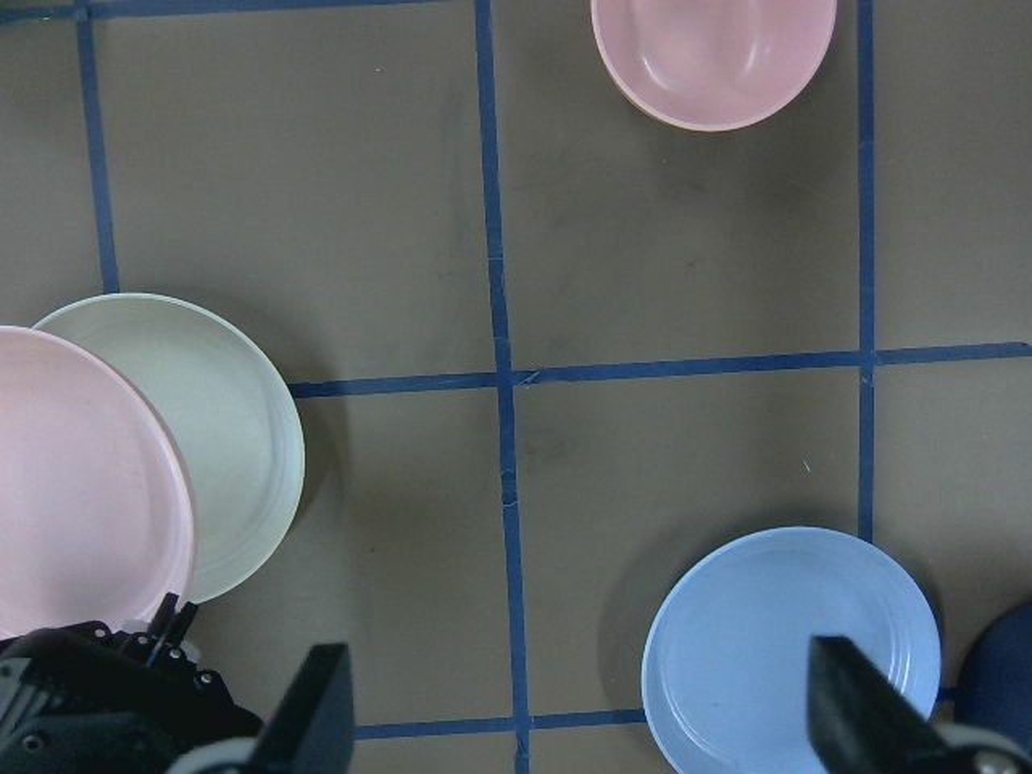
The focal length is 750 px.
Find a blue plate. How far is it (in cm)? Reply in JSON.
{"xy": [736, 624], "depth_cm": 50.8}
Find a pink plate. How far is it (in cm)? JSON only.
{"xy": [711, 65], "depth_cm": 46.1}
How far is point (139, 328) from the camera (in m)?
0.466
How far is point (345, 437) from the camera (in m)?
0.490
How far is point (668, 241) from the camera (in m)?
0.481
